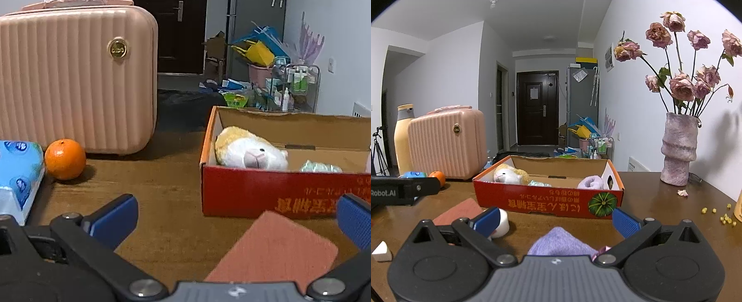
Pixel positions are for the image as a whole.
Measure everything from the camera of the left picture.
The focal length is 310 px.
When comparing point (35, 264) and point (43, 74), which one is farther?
point (43, 74)

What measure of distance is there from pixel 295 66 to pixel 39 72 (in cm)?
182.6

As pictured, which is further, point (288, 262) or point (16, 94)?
point (16, 94)

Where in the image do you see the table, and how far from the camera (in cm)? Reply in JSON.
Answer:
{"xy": [165, 217], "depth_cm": 37.4}

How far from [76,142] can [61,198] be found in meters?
0.09

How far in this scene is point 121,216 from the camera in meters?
0.13

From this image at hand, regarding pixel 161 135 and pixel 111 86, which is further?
pixel 161 135

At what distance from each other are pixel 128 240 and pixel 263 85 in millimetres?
2395

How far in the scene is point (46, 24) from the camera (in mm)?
412

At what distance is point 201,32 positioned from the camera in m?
4.56

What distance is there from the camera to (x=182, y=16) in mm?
4457

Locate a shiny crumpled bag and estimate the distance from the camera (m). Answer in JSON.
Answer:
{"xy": [320, 167], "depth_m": 0.359}

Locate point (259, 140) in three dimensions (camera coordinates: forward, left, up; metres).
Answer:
(0.398, -0.096, 0.013)

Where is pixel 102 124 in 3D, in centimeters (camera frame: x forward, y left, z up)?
(48.0, 13.2, 3.8)

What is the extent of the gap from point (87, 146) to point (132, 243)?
221 mm

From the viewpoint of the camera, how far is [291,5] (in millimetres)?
2534

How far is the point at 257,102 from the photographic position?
8.565 ft

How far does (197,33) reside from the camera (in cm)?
456.9

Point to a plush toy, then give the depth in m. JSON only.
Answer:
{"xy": [249, 155], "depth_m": 0.358}

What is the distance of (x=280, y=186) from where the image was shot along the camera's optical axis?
34.1 centimetres
